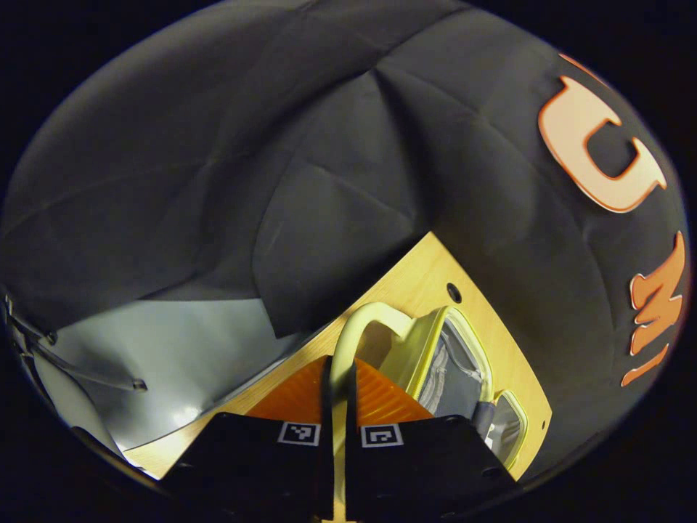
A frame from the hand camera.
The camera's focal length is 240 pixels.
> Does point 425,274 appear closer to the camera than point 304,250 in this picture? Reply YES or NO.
YES.
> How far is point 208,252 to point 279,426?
0.718 m.
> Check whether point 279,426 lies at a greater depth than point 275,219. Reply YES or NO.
NO.
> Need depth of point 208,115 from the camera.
0.274 m.
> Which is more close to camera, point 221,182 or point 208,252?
Point 221,182.
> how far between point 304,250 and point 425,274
0.392 m.
